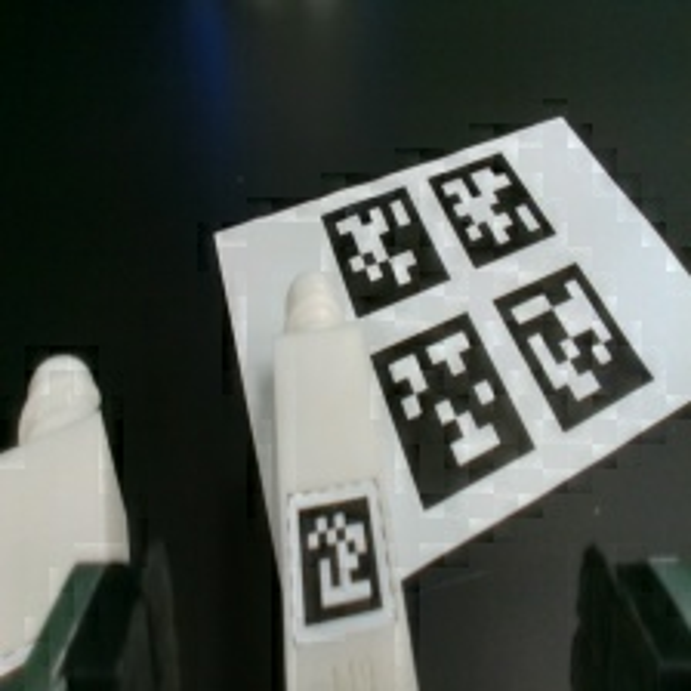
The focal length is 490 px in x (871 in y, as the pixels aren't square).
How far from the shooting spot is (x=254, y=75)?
0.315m

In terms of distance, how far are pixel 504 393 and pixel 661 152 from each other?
167mm

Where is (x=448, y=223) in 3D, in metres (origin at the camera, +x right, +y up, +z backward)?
(0.050, 0.033, -0.248)

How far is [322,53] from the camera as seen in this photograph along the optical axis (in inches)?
13.09

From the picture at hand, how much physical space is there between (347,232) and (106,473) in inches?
5.22

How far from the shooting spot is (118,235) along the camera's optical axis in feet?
0.773

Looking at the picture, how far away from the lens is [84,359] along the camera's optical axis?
19.9cm

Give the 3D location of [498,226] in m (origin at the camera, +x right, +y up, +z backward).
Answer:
(0.075, 0.033, -0.249)

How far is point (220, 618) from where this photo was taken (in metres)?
0.152

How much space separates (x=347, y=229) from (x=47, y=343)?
0.440 ft

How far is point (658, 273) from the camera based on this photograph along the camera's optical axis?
23.6 cm

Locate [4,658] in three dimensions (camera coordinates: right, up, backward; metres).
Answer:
(-0.082, -0.042, -0.115)

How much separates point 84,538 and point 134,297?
0.327 feet

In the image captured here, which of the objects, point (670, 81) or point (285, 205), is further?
point (670, 81)

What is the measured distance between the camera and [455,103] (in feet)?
1.002

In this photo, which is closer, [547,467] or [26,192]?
[547,467]

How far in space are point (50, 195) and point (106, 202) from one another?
0.096 ft

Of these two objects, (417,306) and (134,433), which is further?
(417,306)

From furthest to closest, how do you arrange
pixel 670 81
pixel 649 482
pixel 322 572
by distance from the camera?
pixel 670 81 → pixel 649 482 → pixel 322 572

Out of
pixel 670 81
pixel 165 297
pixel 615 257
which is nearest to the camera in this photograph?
pixel 165 297

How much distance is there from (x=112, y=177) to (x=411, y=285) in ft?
0.529

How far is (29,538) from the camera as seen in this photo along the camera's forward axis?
12.9 cm

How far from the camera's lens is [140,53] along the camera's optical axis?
32.4 cm
